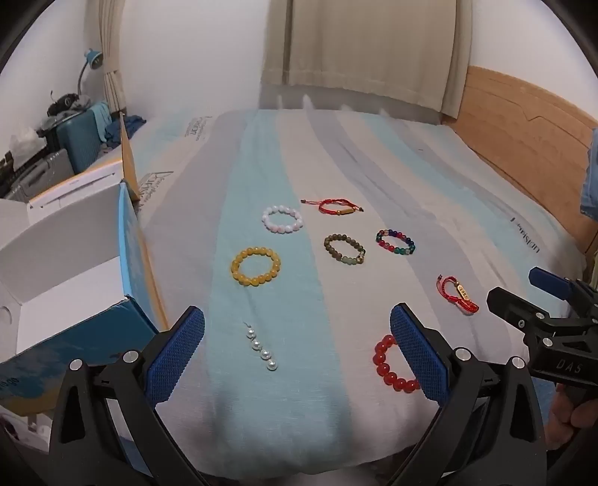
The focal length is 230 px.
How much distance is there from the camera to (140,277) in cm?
18.4

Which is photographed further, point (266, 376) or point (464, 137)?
point (464, 137)

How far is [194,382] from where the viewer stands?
0.186m

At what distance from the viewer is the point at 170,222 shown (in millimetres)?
370

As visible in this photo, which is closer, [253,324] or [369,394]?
[369,394]

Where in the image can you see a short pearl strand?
(261, 348)

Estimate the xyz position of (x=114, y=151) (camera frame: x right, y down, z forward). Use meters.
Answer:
(-0.844, -0.434, 0.745)

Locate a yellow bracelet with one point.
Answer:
(255, 265)

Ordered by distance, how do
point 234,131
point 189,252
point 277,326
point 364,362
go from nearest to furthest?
point 364,362 → point 277,326 → point 189,252 → point 234,131

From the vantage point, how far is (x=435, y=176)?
646mm

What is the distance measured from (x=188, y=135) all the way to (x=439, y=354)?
1036 mm

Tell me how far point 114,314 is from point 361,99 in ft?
4.733

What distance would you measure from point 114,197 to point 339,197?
0.413 m

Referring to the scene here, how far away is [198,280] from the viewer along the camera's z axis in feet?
0.924

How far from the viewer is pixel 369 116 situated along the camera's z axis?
1090 mm

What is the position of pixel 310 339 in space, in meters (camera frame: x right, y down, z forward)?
(0.015, 0.103, 0.236)

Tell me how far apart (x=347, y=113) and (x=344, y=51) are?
14.24 inches

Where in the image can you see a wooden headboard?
[523,142]

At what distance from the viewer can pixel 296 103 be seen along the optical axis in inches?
43.57

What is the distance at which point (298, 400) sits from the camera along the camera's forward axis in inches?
7.32

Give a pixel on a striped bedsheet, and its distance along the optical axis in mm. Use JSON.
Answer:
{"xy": [299, 411], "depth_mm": 177}
